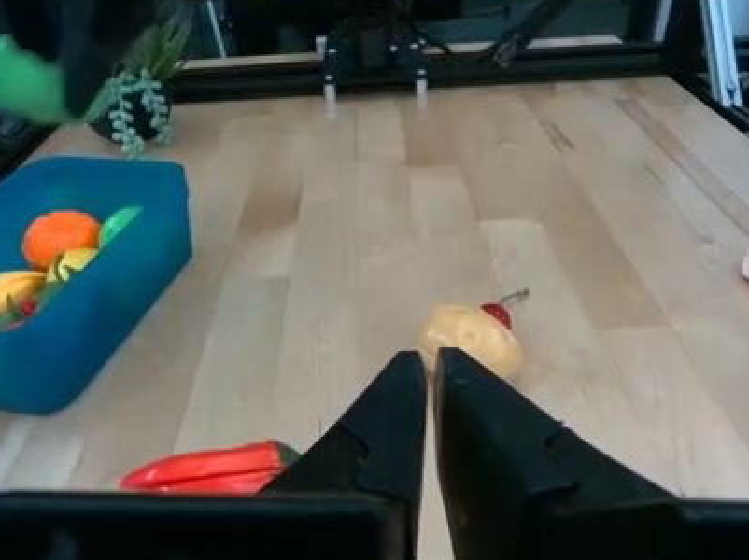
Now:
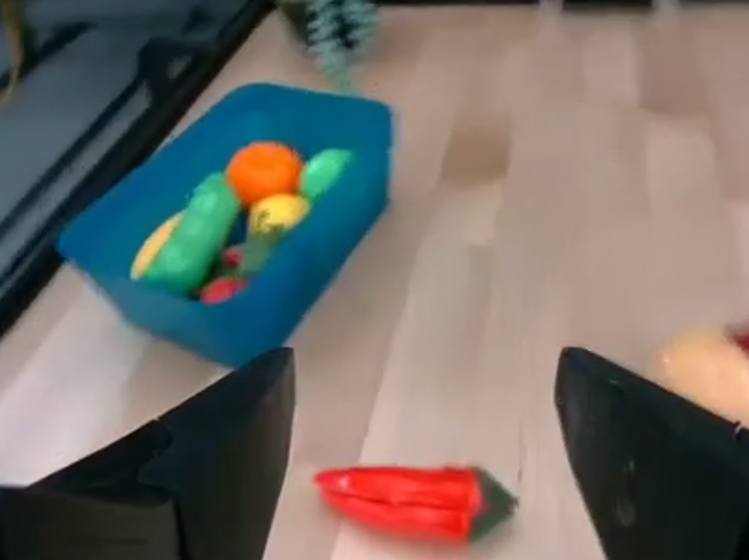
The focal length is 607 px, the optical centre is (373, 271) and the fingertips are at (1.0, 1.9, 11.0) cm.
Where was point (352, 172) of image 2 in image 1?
[144, 217]
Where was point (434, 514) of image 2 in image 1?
[240, 477]
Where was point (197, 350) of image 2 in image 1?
out of view
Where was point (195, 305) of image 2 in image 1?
out of view
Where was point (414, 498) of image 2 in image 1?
[221, 469]
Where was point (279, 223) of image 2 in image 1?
[74, 264]
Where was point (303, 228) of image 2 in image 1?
[97, 263]
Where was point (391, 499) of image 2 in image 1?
[199, 473]
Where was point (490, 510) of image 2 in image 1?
[289, 465]
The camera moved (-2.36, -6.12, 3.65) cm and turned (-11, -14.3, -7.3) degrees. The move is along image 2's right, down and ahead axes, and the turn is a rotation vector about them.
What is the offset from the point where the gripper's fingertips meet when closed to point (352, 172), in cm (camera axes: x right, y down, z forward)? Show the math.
Match in image 1: (144, 217)
Lens distortion: small
Corrected for the turn = (144, 217) rotated by (11, 14.3, 7.3) degrees = (316, 83)
Shift in y = 83 - 172 = -89 px
Pixels from centre = 83 - 271 = -188 px
Depth = (focal length · move down - pixels from centre · move ahead) / shift = (607 · (-6.12) - (-188) · 3.65) / (-89) = (-3714.84 - (-686.2)) / (-89) = -3028.64 / (-89) = 34.0 cm
Right of the camera = (x - centre x) · depth / focal length = (352 - 373) · 34.0 / 607 = -1.2 cm
Down from the camera = (y - centre y) · depth / focal length = (172 - 271) · 34.0 / 607 = -5.5 cm
Offset = (right, down, depth) - fingertips = (-1.2, -5.5, 34.0) - (1.0, 1.9, 11.0) = (-2.2, -7.4, 23.0) cm
If I closed now, would that point be between the fingertips? no
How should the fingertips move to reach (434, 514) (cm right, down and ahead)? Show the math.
Match in image 1: (240, 477)
Lens distortion: small
Corrected for the turn = (240, 477) rotated by (11, 14.3, 7.3) degrees = (380, 342)
Shift in y = 342 - 514 = -172 px
Pixels from centre = 342 - 271 = 71 px
Depth = (focal length · move down - pixels from centre · move ahead) / shift = (607 · (-6.12) - 71 · 3.65) / (-172) = (-3714.84 - 259.15) / (-172) = -3973.99 / (-172) = 23.1 cm
Right of the camera = (x - centre x) · depth / focal length = (434 - 373) · 23.1 / 607 = 2.3 cm
Down from the camera = (y - centre y) · depth / focal length = (514 - 271) · 23.1 / 607 = 9.2 cm
Offset = (right, down, depth) - fingertips = (2.3, 9.2, 23.1) - (1.0, 1.9, 11.0) = (1.3, 7.3, 12.1) cm
If I closed now, would that point be between the fingertips? no
